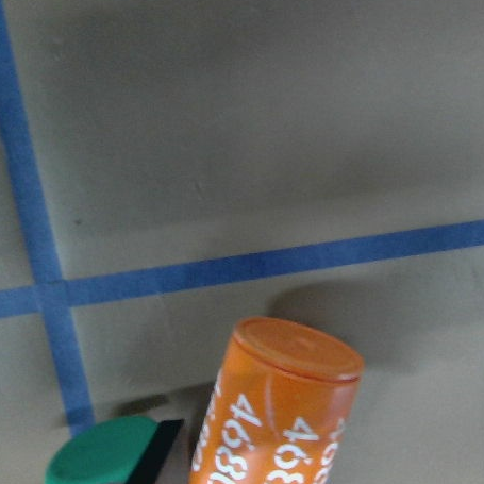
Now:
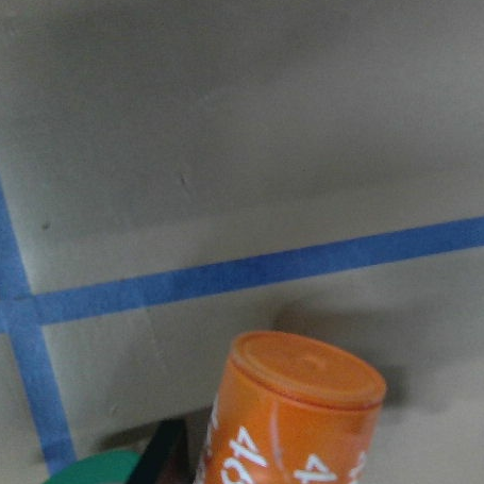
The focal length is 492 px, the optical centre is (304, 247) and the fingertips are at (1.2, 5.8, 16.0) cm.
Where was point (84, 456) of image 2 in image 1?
[102, 421]
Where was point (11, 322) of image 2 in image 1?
[44, 303]
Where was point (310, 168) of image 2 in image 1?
[307, 178]
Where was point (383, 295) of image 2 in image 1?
[367, 288]
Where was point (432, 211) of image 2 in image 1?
[412, 217]
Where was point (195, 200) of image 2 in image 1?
[207, 203]
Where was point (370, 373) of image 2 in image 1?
[351, 353]
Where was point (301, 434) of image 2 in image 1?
[291, 400]
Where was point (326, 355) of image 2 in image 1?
[313, 338]
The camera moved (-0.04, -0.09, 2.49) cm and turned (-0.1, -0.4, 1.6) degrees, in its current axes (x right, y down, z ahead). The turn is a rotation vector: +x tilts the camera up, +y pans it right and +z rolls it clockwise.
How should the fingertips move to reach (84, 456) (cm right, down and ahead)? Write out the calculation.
In image 1: (102, 421)
Lens distortion: small
Without the rotation = (102, 421) rotated by (0.1, 0.4, -1.6) degrees = (111, 425)
Disparity in y = 425 - 456 = -31 px
Pixels from centre = 425 - 247 = 178 px
Depth = (focal length × move down - pixels from centre × move ahead) / disparity = (492 × (-0.09) - 178 × 2.49) / (-31) = (-44.28 - 443.22) / (-31) = -487.5 / (-31) = 15.7 cm
Right of the camera = (x - centre x) × depth / focal length = (84 - 304) × 15.7 / 492 = -7.0 cm
Down from the camera = (y - centre y) × depth / focal length = (456 - 247) × 15.7 / 492 = 6.7 cm
Offset = (right, down, depth) - fingertips = (-7.0, 6.7, 15.7) - (1.2, 5.8, 16.0) = (-8.2, 0.9, -0.3) cm
Between the fingers? no
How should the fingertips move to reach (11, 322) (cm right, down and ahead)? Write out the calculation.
In image 1: (44, 303)
Lens distortion: small
Without the rotation = (44, 303) rotated by (0.1, 0.4, -1.6) degrees = (50, 309)
Disparity in x = 50 - 11 = 39 px
Pixels from centre = 50 - 304 = -254 px
Depth = (focal length × move right - pixels from centre × move ahead) / disparity = (492 × (-0.04) - (-254) × 2.49) / 39 = (-19.68 - (-632.46)) / 39 = 612.78 / 39 = 15.7 cm
Right of the camera = (x - centre x) × depth / focal length = (11 - 304) × 15.7 / 492 = -9.3 cm
Down from the camera = (y - centre y) × depth / focal length = (322 - 247) × 15.7 / 492 = 2.4 cm
Offset = (right, down, depth) - fingertips = (-9.3, 2.4, 15.7) - (1.2, 5.8, 16.0) = (-10.5, -3.4, -0.3) cm
Between the fingers? no
